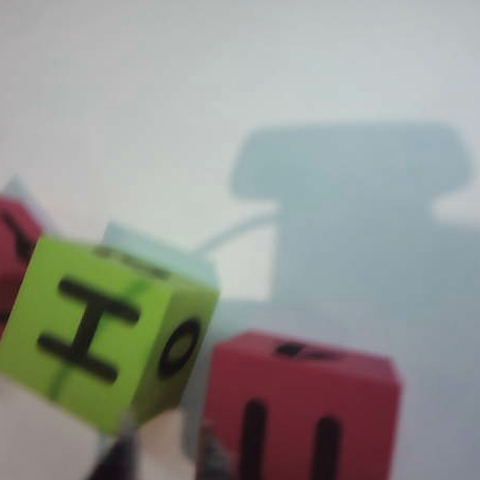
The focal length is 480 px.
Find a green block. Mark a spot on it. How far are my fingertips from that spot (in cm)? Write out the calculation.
Where the fingertips would meet: pixel (166, 436), depth ~ 9.6 cm
Green block: pixel (105, 330), depth ~ 15.0 cm
Forward = object depth - fingertip depth = 15.0 - 9.6 = 5.4 cm
Right of the fingertips ~ -2.4 cm
Down from the fingertips ~ -1.2 cm
Straight-line distance = sqrt(forward**2 + right**2 + down**2) = sqrt(5.4**2 + (-2.4)**2 + (-1.2)**2) = 6.0 cm
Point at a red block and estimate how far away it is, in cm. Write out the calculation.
Position in the image: (304, 412)
Edges: (204, 409), (394, 437)
Apparent size = sqrt((394 - 204)**2 + (437 - 409)**2) = 192 px
Real size ~ 5.1 cm
Depth = focal length * real size / apparent size = 480 * 5.1 / 192 = 12.8 cm
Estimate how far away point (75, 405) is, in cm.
15.1
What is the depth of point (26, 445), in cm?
21.1
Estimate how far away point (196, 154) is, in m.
0.20
